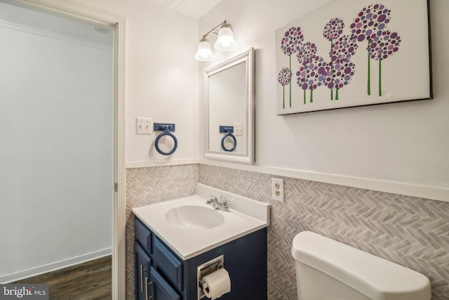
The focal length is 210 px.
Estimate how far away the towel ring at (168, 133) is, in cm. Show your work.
Opposite edges: (166, 124), (166, 155)
Actual size ≈ 23.4 cm
Size in pixels = 155 - 124 = 31 px
Depth = focal length * actual size / size in pixels = 210 * 23.4 / 31 = 158.5 cm
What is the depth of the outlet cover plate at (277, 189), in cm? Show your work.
Opposite edges: (277, 178), (278, 201)
Actual size ≈ 12.5 cm
Size in pixels = sqrt((278 - 277)^2 + (201 - 178)^2) = 23 px
Depth = focal length * actual size / size in pixels = 210 * 12.5 / 23 = 114.1 cm
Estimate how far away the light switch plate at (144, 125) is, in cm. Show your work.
Opposite edges: (135, 125), (153, 125)
Actual size ≈ 12.3 cm
Size in pixels = 153 - 135 = 18 px
Depth = focal length * actual size / size in pixels = 210 * 12.3 / 18 = 143.5 cm
